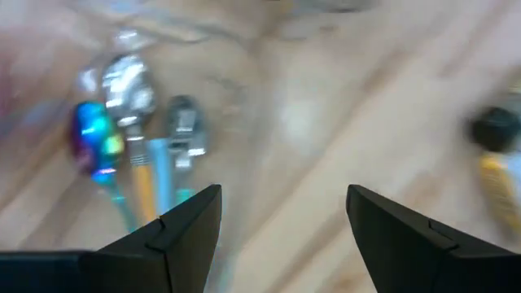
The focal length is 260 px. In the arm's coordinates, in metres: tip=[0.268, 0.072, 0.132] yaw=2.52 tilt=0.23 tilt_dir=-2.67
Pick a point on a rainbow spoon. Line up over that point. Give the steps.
Rainbow spoon: pixel (96, 143)
Spot straight below the gripper: (257, 146)
Offset right in the image ~ -0.137 m
Offset up in the image ~ 0.008 m
Image right, in the arm's axes = (cos(yaw), sin(yaw)) = (cos(2.52), sin(2.52)) = (-0.813, 0.582)
Image up, in the arm's axes = (-sin(yaw), cos(yaw)) = (-0.582, -0.813)
Move = offset right * image right + offset up * image up = -0.137 * (-0.813, 0.582) + 0.008 * (-0.582, -0.813) = (0.107, -0.086) m
Goal = tip + move = (0.268, 0.072) + (0.107, -0.086) = (0.375, -0.014) m
Length of the move = sqrt(0.107**2 + (-0.086)**2) = 0.137 m
Already lined up (within 0.02 m)? 0.137 >= 0.02, so no
